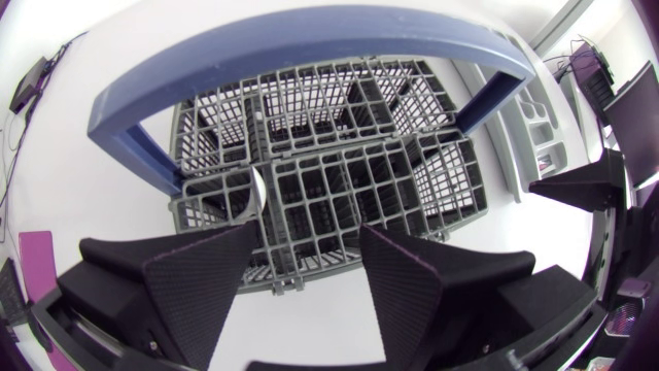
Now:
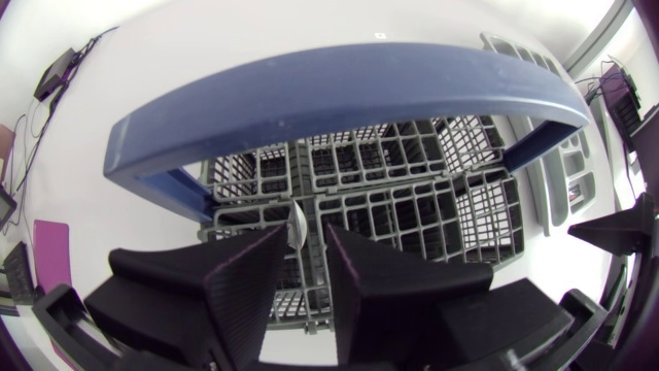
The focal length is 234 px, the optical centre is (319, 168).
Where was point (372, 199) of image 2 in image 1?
[325, 160]
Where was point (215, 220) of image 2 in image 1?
[183, 191]
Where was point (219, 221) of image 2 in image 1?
[187, 192]
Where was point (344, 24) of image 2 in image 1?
hidden
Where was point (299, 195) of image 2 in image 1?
[257, 162]
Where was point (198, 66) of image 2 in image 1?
hidden
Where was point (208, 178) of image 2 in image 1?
[176, 156]
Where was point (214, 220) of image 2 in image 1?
[183, 191]
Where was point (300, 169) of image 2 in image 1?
[258, 142]
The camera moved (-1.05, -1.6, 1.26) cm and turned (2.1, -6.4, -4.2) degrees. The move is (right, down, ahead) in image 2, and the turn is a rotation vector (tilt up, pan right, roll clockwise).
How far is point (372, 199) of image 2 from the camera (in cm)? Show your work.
Match in image 1: (325, 160)
Lens distortion: small
Corrected for the turn = (325, 160) rotated by (-2.1, 6.4, 4.2) degrees = (352, 170)
Shift in y = 170 - 199 = -29 px
Pixels from centre = 170 - 168 = 2 px
Depth = (focal length * move down - pixels from centre * move ahead) / shift = (234 * (-1.6) - 2 * 1.26) / (-29) = (-374.4 - 2.52) / (-29) = -376.92 / (-29) = 13.0 cm
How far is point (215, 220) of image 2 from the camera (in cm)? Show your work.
Match in image 1: (183, 191)
Lens distortion: too large to triangulate
Depth by eye ~ 12.1 cm
